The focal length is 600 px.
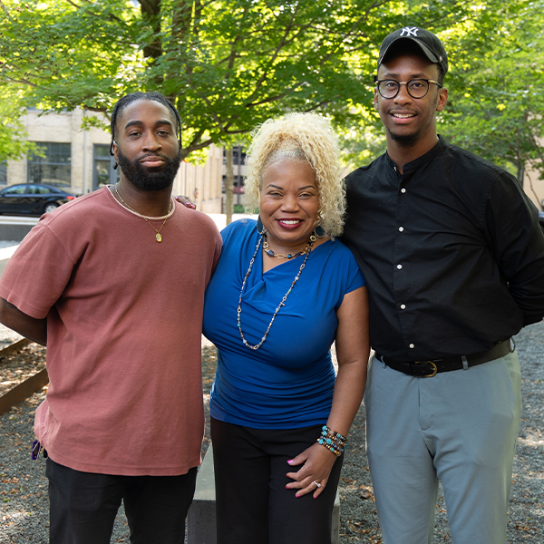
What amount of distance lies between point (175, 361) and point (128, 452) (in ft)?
1.26

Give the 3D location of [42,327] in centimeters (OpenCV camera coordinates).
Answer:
(-94, 23, 246)

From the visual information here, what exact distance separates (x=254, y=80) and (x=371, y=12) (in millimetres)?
1579

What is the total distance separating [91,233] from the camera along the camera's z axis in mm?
2266

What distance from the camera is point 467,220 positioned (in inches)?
98.1

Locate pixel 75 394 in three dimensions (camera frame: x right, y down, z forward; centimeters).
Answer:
(-76, 47, 230)

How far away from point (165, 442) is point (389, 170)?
1.52 meters

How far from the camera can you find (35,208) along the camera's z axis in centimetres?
2733

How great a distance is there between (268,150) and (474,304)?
1.09 meters

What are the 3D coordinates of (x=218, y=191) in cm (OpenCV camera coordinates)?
(-509, -757, 5644)

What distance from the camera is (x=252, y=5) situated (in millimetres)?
6605

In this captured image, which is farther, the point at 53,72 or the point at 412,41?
the point at 53,72

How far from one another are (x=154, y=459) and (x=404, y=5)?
7.07 metres

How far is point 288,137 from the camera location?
2.59 m

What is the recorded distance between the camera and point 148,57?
7531 millimetres

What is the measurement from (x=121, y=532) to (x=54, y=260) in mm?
2568

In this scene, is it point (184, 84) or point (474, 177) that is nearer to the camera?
point (474, 177)

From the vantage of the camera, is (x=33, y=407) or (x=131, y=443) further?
(x=33, y=407)

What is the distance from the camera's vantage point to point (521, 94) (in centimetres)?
1170

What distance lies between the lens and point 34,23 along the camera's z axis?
685cm

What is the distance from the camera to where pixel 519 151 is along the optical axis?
55.7ft
